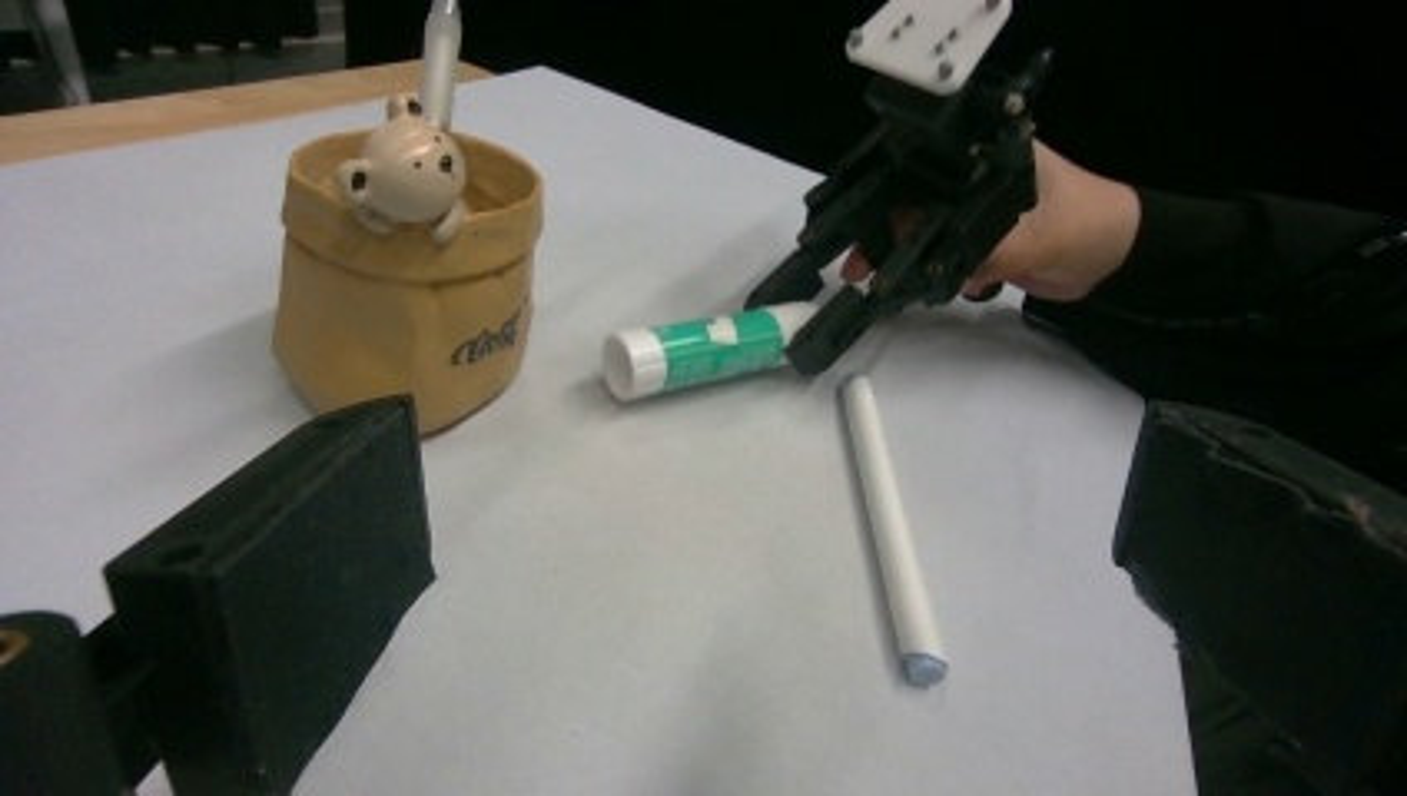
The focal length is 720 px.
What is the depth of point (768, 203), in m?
0.484
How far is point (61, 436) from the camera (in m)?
0.207
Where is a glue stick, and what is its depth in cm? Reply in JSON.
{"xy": [665, 356], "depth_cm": 26.6}
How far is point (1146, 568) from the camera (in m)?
0.083
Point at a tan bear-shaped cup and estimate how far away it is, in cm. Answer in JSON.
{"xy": [403, 320], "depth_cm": 20.9}
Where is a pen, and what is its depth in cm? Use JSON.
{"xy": [910, 608], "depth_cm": 21.9}
